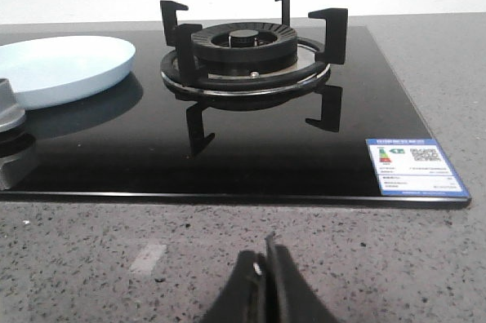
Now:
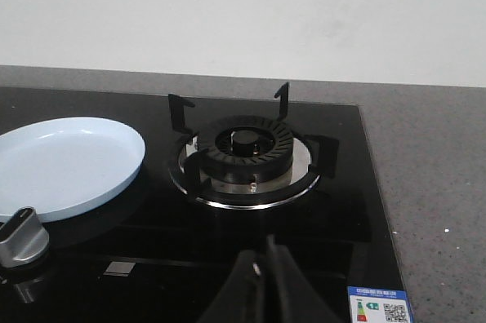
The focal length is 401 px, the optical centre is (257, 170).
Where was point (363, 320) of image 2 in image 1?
[387, 161]
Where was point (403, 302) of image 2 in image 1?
[434, 146]
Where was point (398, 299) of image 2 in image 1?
[427, 145]
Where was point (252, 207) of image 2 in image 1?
[255, 92]
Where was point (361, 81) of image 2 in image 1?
[367, 15]
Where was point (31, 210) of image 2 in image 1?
[4, 80]
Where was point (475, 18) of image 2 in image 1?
out of view
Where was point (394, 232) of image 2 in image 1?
[416, 105]
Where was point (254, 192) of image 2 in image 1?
[256, 78]
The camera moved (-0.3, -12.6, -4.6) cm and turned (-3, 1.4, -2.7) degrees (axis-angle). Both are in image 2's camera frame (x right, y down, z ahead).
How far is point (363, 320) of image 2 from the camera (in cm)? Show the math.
Same point in image 1: (387, 161)
Lens distortion: small
With the camera's turn undone = (387, 161) rotated by (3, -1.4, 2.7) degrees = (377, 146)
Parallax in y = 146 − 320 = -174 px
Pixels from centre = 146 − 170 = -24 px
Depth = (focal length × move down − pixels from centre × move ahead) ÷ parallax = (401 × (-12.6) − (-24) × (-4.6)) ÷ (-174) = (-5052.6 − 110.4) ÷ (-174) = -5163 ÷ (-174) = 29.7 cm
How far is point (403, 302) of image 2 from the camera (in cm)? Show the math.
Same point in image 1: (434, 146)
Lens distortion: small
With the camera's turn undone = (434, 146) rotated by (3, -1.4, 2.7) degrees = (425, 133)
Parallax in y = 133 − 302 = -169 px
Pixels from centre = 133 − 170 = -37 px
Depth = (focal length × move down − pixels from centre × move ahead) ÷ parallax = (401 × (-12.6) − (-37) × (-4.6)) ÷ (-169) = (-5052.6 − 170.2) ÷ (-169) = -5222.8 ÷ (-169) = 30.9 cm
